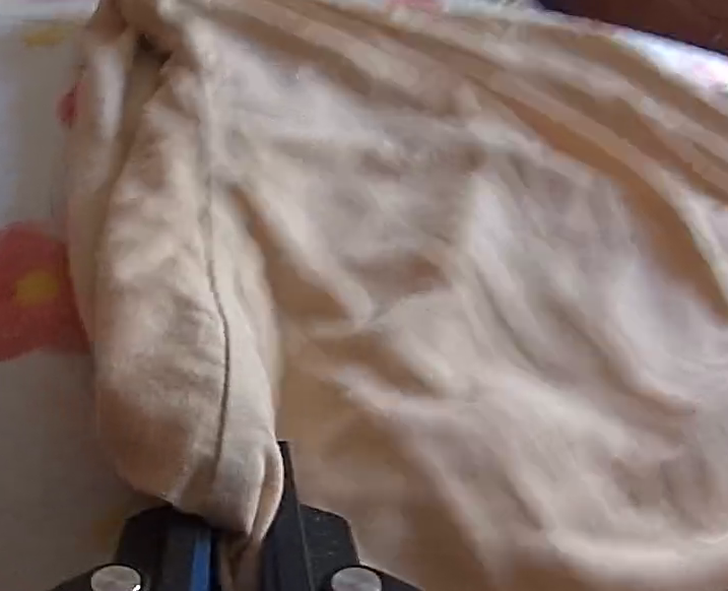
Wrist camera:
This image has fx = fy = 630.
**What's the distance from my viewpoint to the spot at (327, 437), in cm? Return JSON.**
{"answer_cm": 13.4}

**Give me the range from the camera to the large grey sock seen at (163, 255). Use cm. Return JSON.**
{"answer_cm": null}

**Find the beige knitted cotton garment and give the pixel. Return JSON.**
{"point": [509, 318]}

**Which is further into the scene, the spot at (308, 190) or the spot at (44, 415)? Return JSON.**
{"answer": "spot at (308, 190)"}

